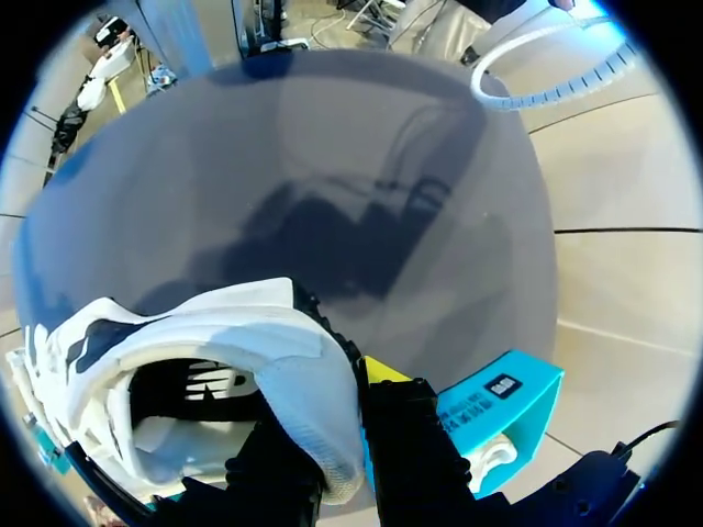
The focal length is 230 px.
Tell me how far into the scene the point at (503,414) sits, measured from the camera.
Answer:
236 millimetres.
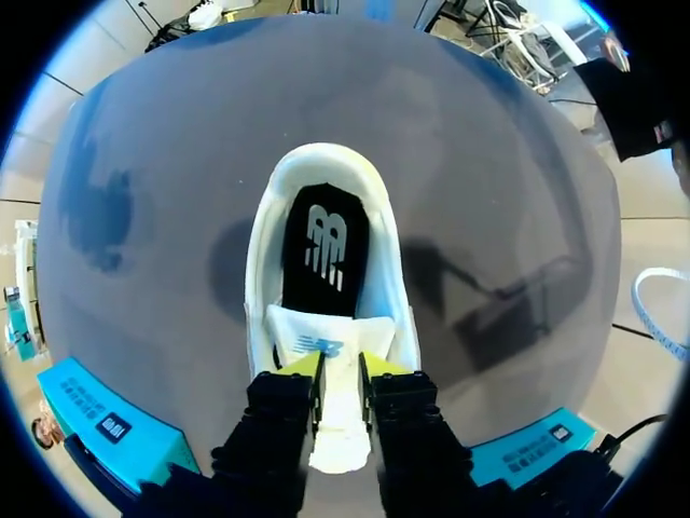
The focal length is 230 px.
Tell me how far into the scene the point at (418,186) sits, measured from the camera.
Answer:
206 millimetres.
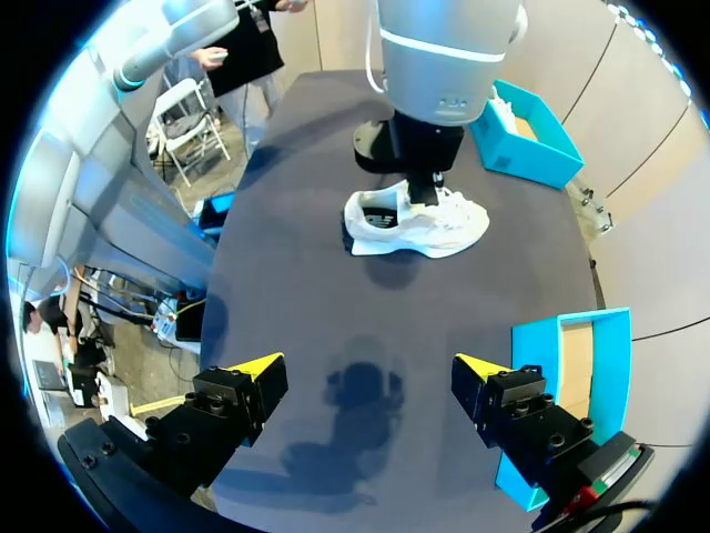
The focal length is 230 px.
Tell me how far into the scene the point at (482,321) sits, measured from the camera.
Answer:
409 millimetres.
